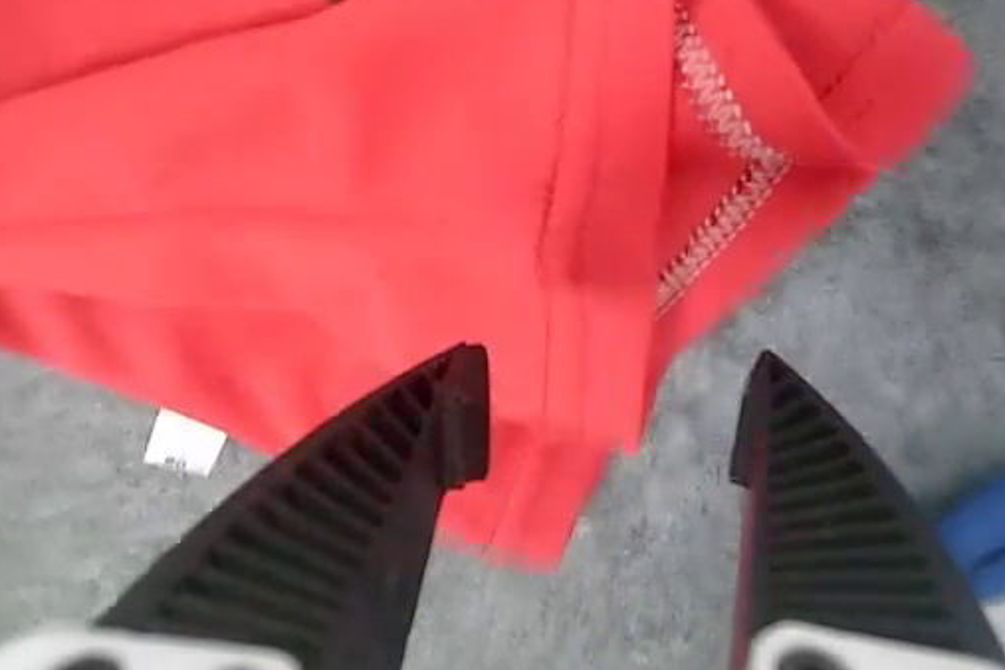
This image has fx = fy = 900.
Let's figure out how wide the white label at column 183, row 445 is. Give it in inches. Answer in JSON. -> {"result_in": 0.6}
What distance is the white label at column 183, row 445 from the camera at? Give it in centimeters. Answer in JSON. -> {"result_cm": 21.2}
